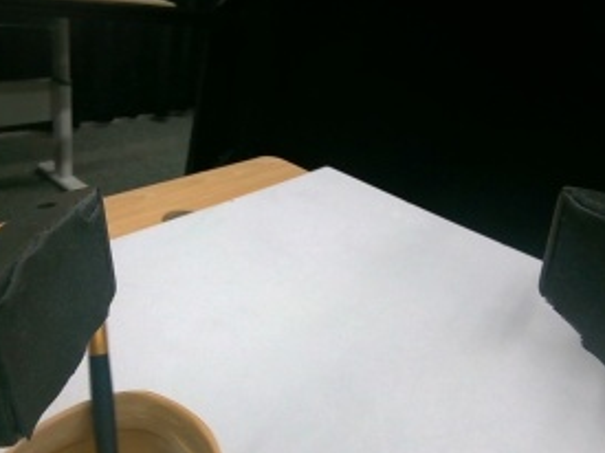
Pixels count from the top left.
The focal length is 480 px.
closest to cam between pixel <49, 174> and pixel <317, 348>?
pixel <317, 348>
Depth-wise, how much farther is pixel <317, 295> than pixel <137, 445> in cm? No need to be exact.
21
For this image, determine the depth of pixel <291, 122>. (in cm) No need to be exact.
124
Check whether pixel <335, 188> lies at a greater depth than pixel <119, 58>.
no
